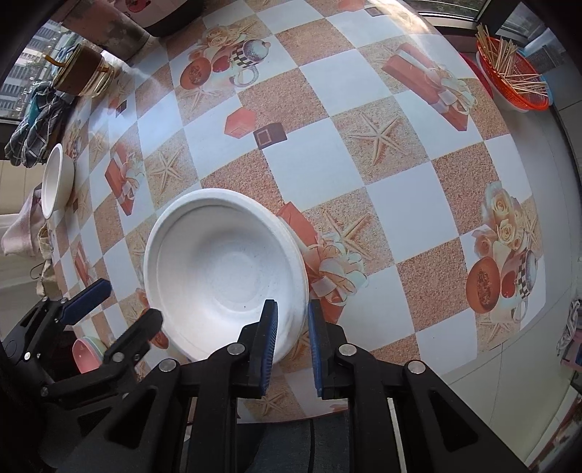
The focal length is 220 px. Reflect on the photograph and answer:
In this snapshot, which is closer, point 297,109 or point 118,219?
point 297,109

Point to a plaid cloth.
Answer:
[34, 120]

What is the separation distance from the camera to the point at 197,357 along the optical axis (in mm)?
148

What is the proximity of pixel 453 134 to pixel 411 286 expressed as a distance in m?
0.135

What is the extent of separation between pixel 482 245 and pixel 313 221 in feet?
0.488

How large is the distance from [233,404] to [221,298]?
13.8 cm

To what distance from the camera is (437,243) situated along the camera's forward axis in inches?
5.99

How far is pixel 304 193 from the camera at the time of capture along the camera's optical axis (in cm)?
17.0

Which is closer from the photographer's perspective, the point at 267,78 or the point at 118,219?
the point at 267,78

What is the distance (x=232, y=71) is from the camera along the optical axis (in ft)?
0.552

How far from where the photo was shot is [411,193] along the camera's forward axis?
0.503 feet

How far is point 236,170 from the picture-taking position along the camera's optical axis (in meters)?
0.177

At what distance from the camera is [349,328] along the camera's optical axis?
17.3 cm

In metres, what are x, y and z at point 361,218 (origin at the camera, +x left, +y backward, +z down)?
(-0.052, -0.164, -0.023)

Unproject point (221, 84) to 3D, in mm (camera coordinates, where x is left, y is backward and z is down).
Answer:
(71, -172, -163)

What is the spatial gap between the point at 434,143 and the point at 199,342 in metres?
0.251

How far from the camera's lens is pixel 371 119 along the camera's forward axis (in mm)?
153

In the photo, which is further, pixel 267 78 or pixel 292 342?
pixel 267 78
